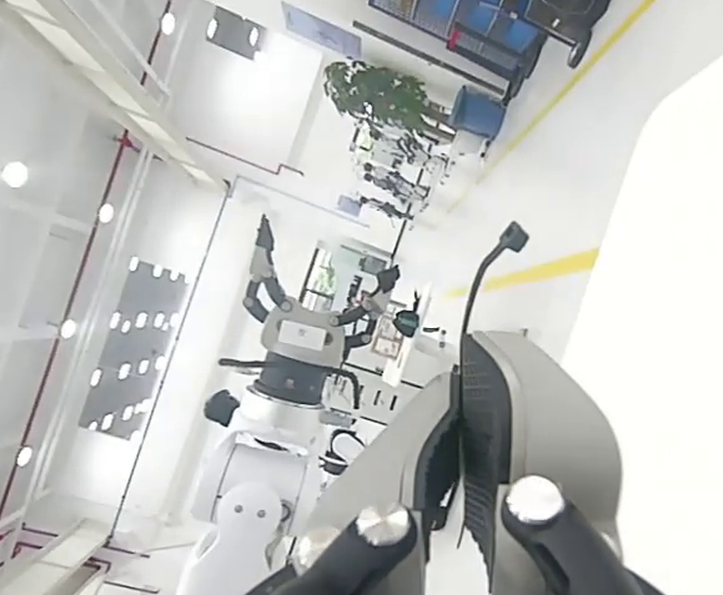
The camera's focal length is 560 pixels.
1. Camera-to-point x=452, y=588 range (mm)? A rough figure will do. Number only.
2564
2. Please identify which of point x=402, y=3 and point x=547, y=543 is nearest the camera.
point x=547, y=543
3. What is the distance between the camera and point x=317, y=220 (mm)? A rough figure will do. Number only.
7214
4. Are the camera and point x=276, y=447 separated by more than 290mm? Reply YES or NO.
YES.
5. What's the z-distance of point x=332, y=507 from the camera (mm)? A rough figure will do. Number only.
92
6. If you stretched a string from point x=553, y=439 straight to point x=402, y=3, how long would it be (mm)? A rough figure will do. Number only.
4761
